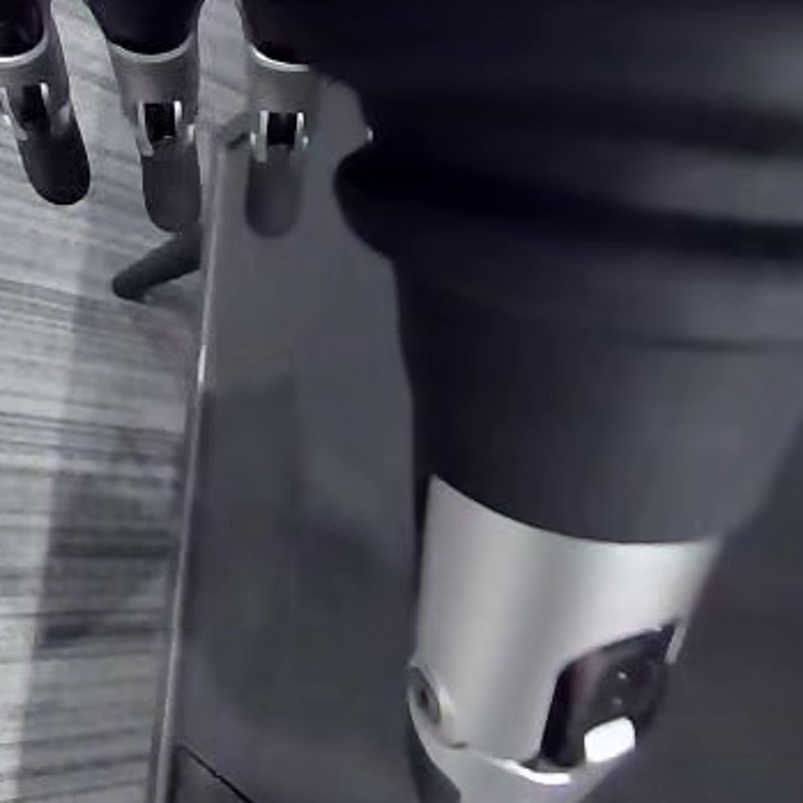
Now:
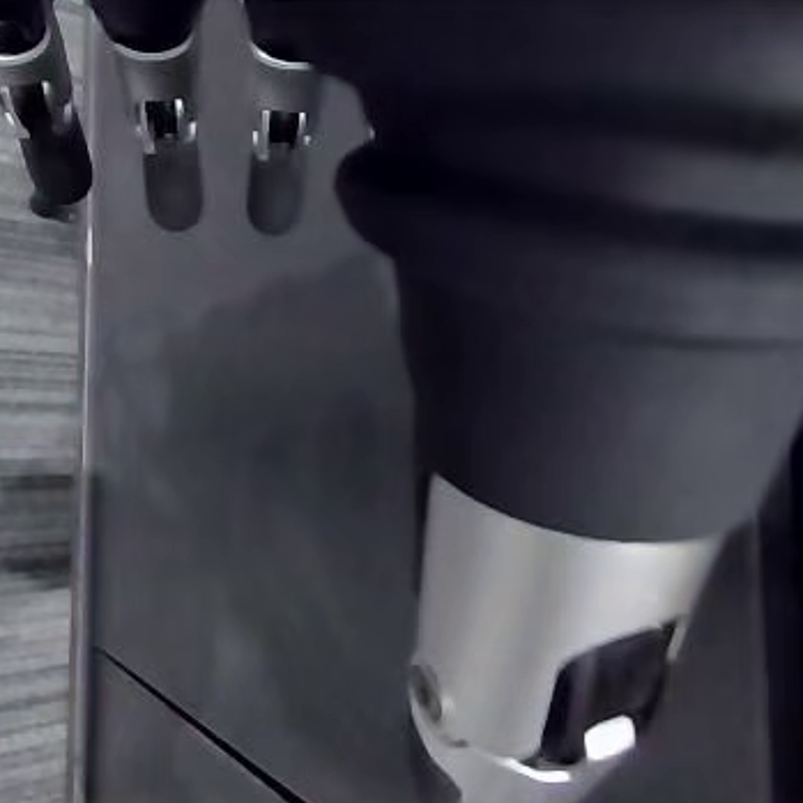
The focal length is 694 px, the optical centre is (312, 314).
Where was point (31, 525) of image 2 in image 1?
[85, 592]
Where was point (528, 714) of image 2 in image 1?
on the gripper
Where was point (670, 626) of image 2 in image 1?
on the gripper
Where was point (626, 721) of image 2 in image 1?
on the gripper
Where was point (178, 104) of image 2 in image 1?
on the gripper
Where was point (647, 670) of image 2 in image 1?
on the gripper
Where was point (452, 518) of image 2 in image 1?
on the gripper
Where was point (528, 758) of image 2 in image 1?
on the gripper
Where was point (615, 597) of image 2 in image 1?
on the gripper
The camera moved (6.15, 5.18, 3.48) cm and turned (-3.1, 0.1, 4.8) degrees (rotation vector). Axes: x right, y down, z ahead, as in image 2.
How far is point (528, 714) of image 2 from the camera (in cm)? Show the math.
In image 1: it moves with the camera, so can't triangulate
Estimated depth ≈ 8.1 cm
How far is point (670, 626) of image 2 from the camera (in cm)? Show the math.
In image 1: it moves with the camera, so can't triangulate
Estimated depth ≈ 7.6 cm
